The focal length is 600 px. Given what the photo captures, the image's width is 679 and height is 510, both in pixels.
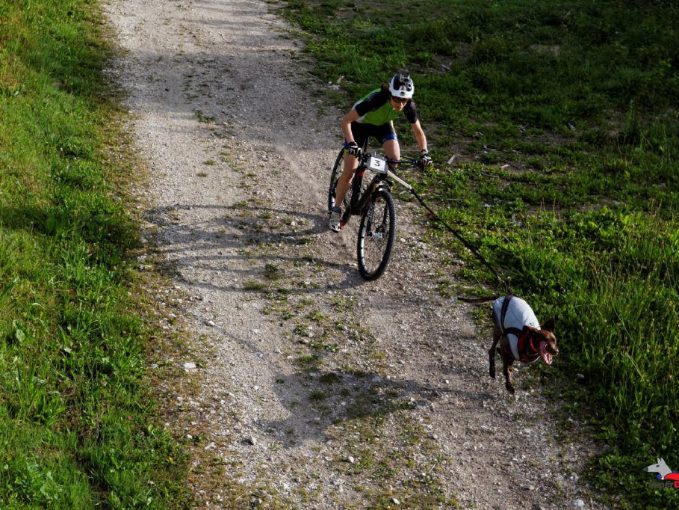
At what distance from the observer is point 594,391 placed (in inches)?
285

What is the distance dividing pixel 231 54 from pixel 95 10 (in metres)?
5.07

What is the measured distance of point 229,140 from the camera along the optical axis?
521 inches

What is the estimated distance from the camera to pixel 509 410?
7064 mm

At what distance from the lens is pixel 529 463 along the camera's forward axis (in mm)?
6408

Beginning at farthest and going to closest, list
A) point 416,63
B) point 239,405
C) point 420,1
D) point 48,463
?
point 420,1
point 416,63
point 239,405
point 48,463

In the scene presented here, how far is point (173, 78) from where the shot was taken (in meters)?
16.1

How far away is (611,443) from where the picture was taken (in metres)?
6.57

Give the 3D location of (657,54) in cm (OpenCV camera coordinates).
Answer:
(936, -588, 1792)

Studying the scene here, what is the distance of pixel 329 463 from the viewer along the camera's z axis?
20.3 ft

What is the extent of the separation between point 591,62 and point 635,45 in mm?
2293

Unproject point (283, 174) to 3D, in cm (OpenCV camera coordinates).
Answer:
(-113, -162, 1216)

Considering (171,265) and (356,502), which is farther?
(171,265)

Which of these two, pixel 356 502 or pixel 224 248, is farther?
pixel 224 248

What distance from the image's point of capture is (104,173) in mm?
10955

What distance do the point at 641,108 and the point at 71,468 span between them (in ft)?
51.4

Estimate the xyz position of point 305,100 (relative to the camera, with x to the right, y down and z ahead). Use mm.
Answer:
(-901, -4041, 15817)

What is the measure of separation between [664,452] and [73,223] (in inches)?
322

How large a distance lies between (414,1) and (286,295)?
18545 millimetres

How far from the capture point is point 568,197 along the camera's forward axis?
1178 centimetres

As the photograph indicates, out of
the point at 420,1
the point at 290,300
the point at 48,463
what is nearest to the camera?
the point at 48,463

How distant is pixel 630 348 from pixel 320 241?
4.92 meters

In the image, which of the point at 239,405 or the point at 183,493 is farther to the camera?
the point at 239,405
